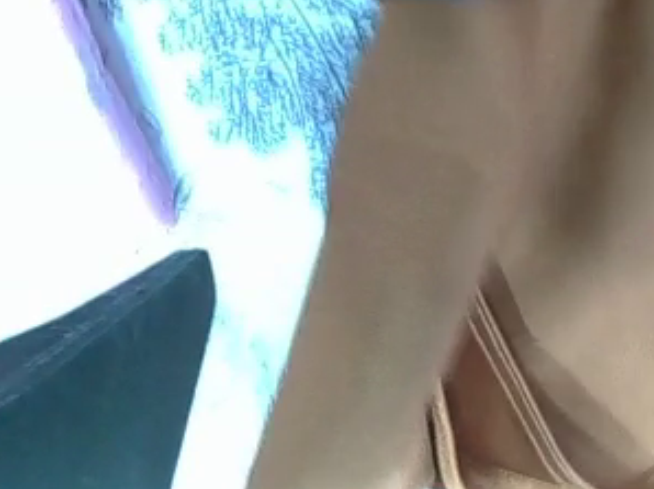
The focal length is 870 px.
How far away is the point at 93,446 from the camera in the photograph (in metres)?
0.109

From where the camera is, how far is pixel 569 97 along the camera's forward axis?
178 mm

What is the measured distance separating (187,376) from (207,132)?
0.075 metres

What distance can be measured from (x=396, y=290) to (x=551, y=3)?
6.8 centimetres

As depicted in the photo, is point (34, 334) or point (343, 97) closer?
point (34, 334)

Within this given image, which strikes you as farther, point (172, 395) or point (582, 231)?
point (582, 231)

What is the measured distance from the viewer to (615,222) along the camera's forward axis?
7.46 inches

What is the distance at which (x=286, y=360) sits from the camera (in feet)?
0.677

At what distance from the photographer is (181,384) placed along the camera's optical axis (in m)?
0.140

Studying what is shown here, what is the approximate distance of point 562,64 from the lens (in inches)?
6.90

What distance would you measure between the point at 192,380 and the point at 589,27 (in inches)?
4.07

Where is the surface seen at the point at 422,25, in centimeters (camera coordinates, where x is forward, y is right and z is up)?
(17.3, 1.9, 4.5)

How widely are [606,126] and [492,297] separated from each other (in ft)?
0.167

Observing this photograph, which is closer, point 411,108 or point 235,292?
point 411,108

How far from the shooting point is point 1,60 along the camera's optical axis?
0.667ft

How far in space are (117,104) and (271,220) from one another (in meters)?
0.044

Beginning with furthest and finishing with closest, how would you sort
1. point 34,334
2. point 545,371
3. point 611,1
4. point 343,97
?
point 545,371
point 343,97
point 611,1
point 34,334

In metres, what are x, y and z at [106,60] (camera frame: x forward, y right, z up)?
(0.199, -0.049, 0.042)

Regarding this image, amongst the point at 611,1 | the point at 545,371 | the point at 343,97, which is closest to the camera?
the point at 611,1

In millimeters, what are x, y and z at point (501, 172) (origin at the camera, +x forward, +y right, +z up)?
(176, 36, 15)

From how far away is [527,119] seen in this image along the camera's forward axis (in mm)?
181

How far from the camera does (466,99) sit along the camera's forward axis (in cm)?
17.4

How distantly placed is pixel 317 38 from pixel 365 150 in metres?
0.026
